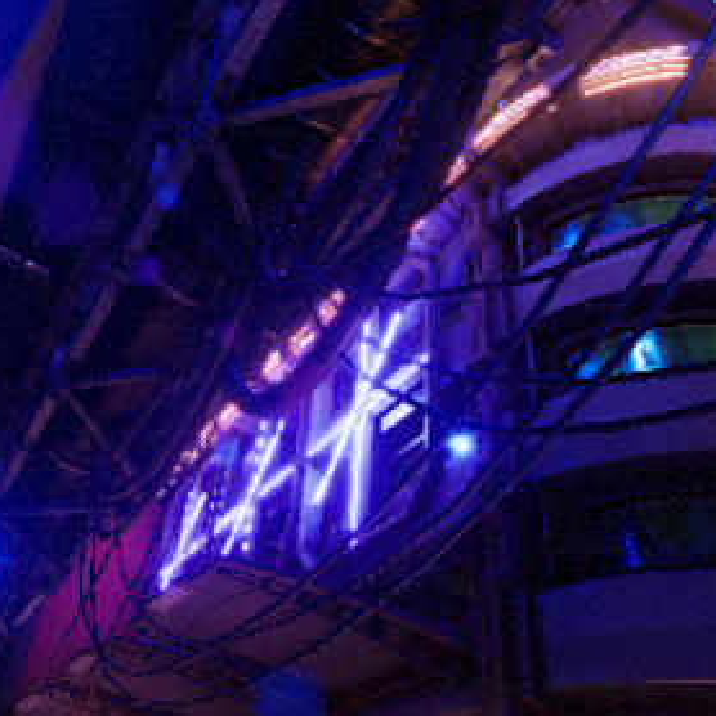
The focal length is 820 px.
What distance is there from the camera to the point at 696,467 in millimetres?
12565

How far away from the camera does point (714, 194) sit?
16156 mm

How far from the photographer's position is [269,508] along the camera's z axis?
22362 millimetres

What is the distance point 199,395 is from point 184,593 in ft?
20.3

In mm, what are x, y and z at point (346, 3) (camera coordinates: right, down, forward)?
(-125, -2826, 6490)

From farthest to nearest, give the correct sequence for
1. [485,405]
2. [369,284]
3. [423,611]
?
[423,611] → [485,405] → [369,284]

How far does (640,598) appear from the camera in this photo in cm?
1152

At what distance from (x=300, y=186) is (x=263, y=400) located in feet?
9.39

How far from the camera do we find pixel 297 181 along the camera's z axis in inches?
291

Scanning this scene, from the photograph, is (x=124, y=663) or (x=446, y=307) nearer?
(x=124, y=663)

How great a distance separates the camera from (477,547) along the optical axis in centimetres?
1442

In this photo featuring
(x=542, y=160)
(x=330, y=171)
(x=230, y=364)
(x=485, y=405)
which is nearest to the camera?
(x=230, y=364)

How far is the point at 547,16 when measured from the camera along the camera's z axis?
639 centimetres

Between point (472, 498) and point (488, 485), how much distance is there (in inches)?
25.6

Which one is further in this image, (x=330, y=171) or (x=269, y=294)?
(x=330, y=171)

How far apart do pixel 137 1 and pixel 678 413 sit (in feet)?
36.3

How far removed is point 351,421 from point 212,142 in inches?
472

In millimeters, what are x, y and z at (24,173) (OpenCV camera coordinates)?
(-6238, -3458, 14323)

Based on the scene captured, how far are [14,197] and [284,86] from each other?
9741 millimetres

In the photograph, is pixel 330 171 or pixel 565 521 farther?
pixel 565 521

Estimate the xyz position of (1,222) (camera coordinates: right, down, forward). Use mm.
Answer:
(-7189, -2735, 15404)

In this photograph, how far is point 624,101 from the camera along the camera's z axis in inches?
660

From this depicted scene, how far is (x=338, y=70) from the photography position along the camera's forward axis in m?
6.91
